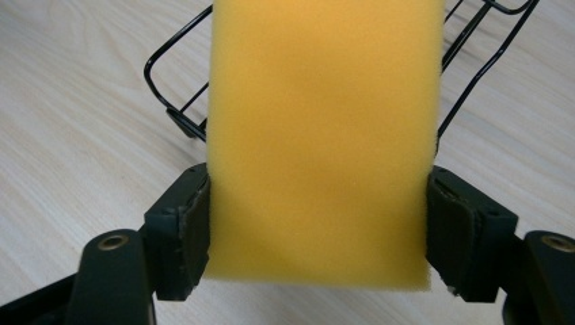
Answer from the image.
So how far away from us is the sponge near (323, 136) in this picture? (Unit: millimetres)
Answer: 88 millimetres
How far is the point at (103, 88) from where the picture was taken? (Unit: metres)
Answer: 0.216 metres
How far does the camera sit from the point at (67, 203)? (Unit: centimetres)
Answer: 18.9 centimetres
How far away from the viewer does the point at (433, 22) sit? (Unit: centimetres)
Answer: 8.5 centimetres
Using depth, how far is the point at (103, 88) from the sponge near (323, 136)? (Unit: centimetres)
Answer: 19.9 centimetres
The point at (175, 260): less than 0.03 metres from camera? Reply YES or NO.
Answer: NO
